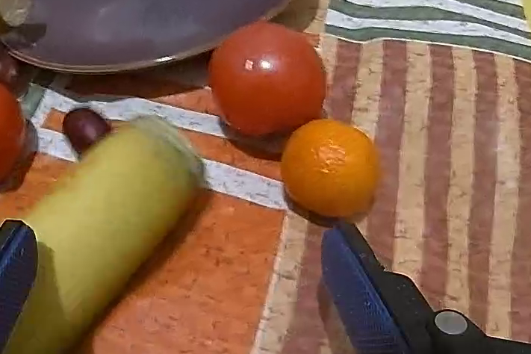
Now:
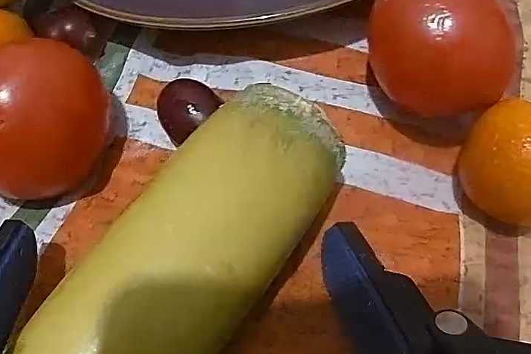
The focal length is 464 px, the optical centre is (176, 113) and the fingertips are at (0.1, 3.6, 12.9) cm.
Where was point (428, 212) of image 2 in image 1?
[261, 207]
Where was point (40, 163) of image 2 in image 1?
out of view
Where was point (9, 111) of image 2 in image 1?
out of view
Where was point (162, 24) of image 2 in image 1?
[72, 70]
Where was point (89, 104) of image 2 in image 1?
[11, 126]
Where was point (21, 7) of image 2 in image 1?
out of view
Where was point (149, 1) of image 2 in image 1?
[64, 53]
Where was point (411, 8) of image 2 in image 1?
[236, 56]
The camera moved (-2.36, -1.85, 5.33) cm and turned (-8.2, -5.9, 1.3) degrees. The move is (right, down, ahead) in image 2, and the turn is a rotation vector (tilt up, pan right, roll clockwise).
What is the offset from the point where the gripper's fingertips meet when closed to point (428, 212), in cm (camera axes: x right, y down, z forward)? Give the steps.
Same point in image 1: (261, 207)
Lens distortion: too large to triangulate
Depth: about 11.7 cm
Right of the camera: about 7.3 cm
Down from the camera: about 2.8 cm
From the fingertips = (right, down, depth) - fingertips = (7.3, 2.8, 11.7) - (0.1, 3.6, 12.9) = (7.2, -0.8, -1.2) cm
Would closing now pinch that exact spot? no
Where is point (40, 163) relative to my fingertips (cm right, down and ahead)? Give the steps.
Same point in image 1: out of view, so can't triangulate
Depth: about 12.4 cm
Right of the camera: about -3.8 cm
Down from the camera: about 1.4 cm
From the fingertips = (right, down, depth) - fingertips = (-3.8, 1.4, 12.4) - (0.1, 3.6, 12.9) = (-3.9, -2.2, -0.5) cm
Would closing now pinch that exact spot? no
